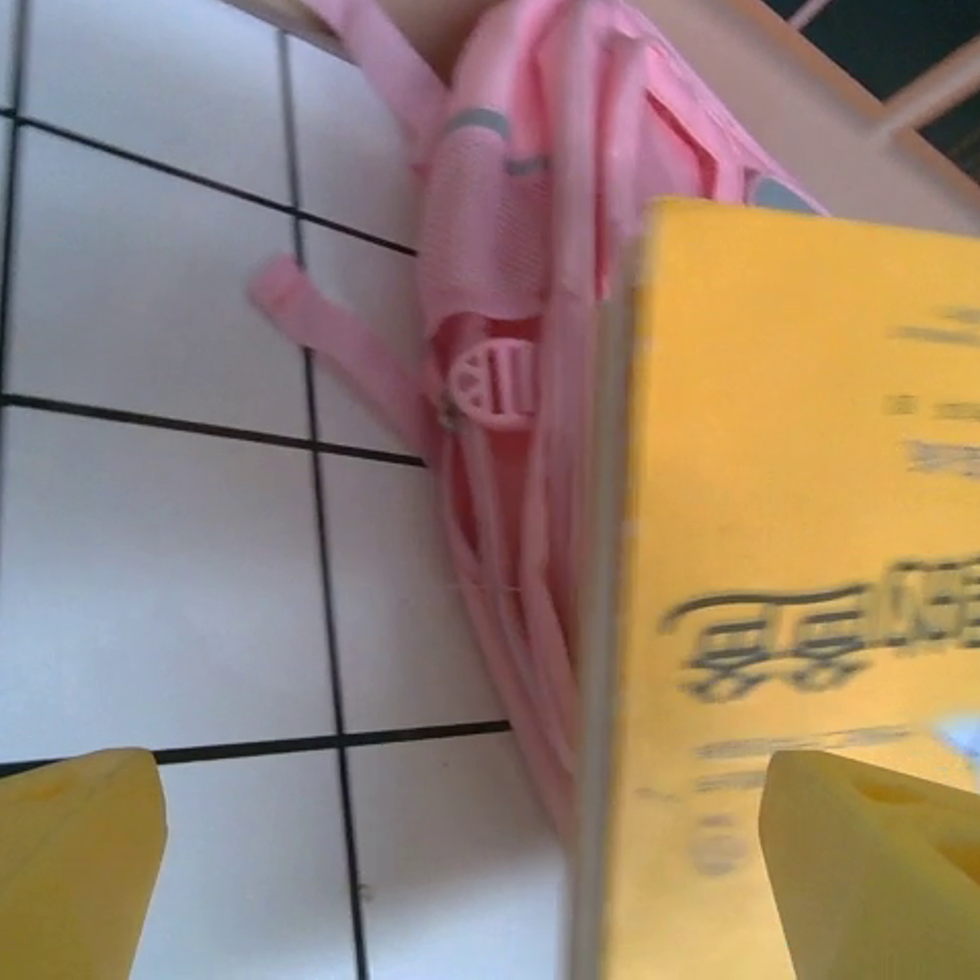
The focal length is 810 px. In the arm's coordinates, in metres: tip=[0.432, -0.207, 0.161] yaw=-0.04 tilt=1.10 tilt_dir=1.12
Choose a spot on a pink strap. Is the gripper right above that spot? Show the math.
Pink strap: at (316, 322)
Where the gripper would land: (82, 860)
Offset right in the image ~ 0.043 m
Offset up in the image ~ 0.186 m
Image right, in the arm's axes = (cos(yaw), sin(yaw)) = (cos(-0.04), sin(-0.04)) = (0.999, -0.040)
Image up, in the arm's axes = (-sin(yaw), cos(yaw)) = (0.040, 0.999)
Move = offset right * image right + offset up * image up = 0.043 * (0.999, -0.040) + 0.186 * (0.040, 0.999) = (0.050, 0.184) m
Goal = tip + move = (0.432, -0.207) + (0.050, 0.184) = (0.482, -0.023) m
Length of the move = sqrt(0.050**2 + 0.184**2) = 0.191 m
Lined up (within 0.02 m)? 0.191 >= 0.02, so no
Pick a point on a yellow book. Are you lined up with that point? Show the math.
Yellow book: at (853, 421)
Where the gripper would land: (82, 860)
Offset right in the image ~ 0.057 m
Offset up in the image ~ 0.058 m
Image right, in the arm's axes = (cos(yaw), sin(yaw)) = (cos(-0.04), sin(-0.04)) = (0.999, -0.040)
Image up, in the arm's axes = (-sin(yaw), cos(yaw)) = (0.040, 0.999)
Move = offset right * image right + offset up * image up = 0.057 * (0.999, -0.040) + 0.058 * (0.040, 0.999) = (0.059, 0.056) m
Goal = tip + move = (0.432, -0.207) + (0.059, 0.056) = (0.491, -0.151) m
Length of the move = sqrt(0.059**2 + 0.056**2) = 0.081 m
Lined up (within 0.02 m)? 0.081 >= 0.02, so no
